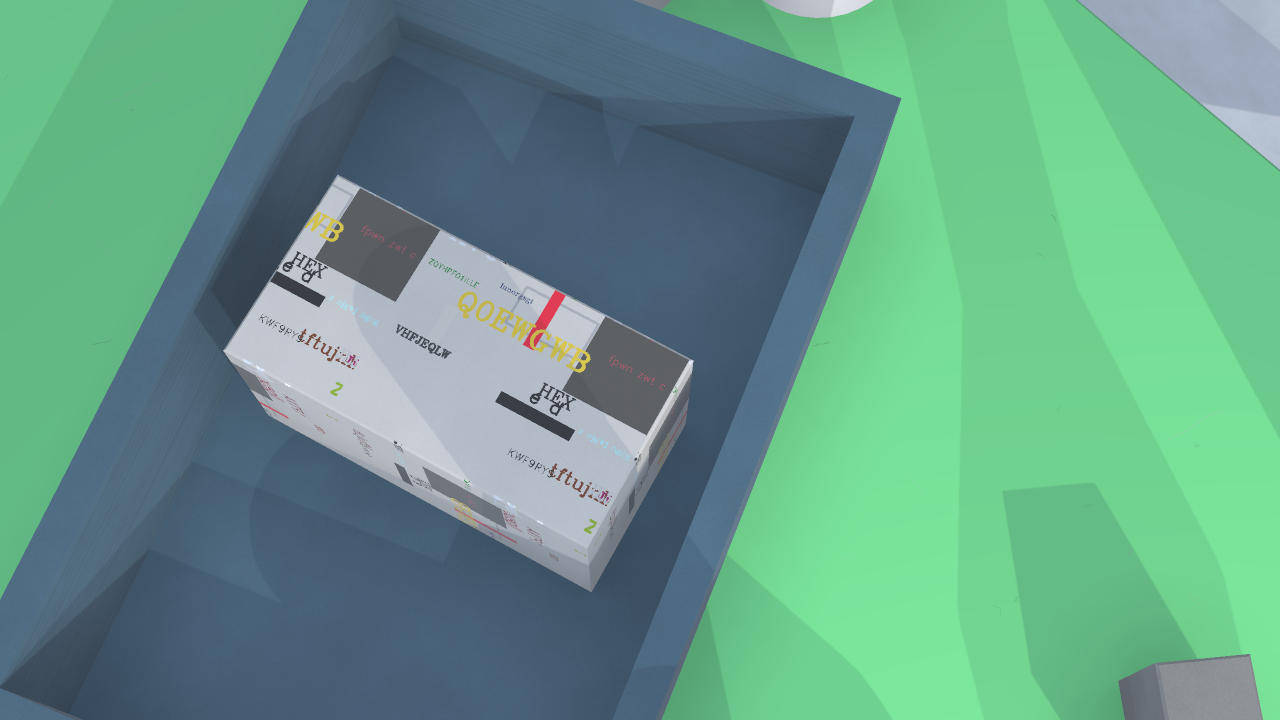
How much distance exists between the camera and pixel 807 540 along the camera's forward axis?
25.02 inches

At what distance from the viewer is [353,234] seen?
582 millimetres

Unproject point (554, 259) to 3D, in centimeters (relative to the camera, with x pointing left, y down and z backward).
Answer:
(3.2, -3.7, -66.3)

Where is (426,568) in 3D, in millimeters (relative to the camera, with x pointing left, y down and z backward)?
(75, 73, -628)

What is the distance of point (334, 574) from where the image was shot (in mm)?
627

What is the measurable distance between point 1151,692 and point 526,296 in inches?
9.44

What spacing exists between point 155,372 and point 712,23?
25.7 centimetres

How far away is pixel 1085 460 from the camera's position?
645 millimetres

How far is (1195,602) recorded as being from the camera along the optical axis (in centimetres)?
63.0

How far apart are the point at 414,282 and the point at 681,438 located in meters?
0.121

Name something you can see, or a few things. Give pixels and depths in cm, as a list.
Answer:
- box (463, 380): 56.8 cm

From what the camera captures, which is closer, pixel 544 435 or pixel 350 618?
pixel 544 435

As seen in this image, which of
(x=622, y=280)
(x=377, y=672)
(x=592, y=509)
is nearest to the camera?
(x=592, y=509)

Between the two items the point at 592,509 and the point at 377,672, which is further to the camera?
the point at 377,672

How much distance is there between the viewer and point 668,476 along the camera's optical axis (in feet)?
2.096

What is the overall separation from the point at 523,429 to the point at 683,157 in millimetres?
158

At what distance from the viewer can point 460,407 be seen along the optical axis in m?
0.565

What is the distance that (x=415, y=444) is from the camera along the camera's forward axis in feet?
1.841
